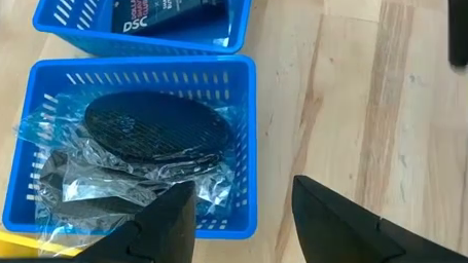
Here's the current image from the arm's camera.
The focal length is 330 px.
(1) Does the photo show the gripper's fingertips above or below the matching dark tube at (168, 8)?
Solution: Below.
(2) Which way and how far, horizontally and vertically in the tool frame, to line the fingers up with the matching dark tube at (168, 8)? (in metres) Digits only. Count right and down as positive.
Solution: (-0.046, -0.056)
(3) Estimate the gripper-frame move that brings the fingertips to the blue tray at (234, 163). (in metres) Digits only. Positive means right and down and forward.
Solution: (0.004, 0.035, 0.091)
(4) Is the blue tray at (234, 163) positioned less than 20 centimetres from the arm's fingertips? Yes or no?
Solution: Yes.
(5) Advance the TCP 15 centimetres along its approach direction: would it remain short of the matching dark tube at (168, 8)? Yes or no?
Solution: Yes.
